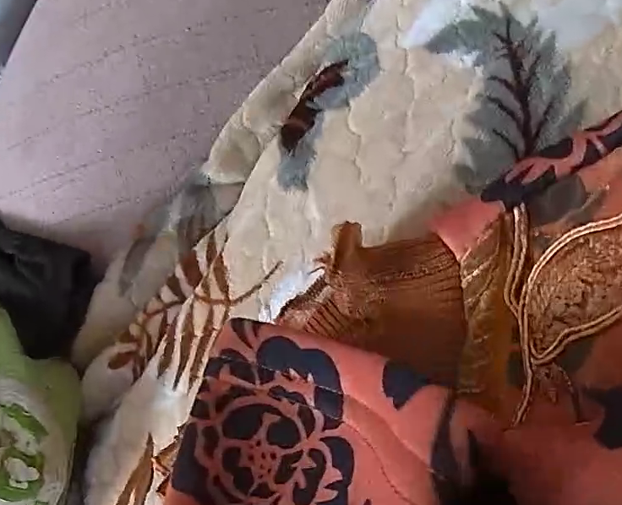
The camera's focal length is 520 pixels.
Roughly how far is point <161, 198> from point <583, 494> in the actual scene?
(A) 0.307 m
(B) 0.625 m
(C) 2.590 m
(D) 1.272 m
A
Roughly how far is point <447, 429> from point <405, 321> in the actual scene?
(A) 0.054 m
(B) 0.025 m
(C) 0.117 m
A
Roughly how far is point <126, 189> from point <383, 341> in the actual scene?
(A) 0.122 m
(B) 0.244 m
B
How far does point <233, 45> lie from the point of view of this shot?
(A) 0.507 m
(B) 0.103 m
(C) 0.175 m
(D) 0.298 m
D
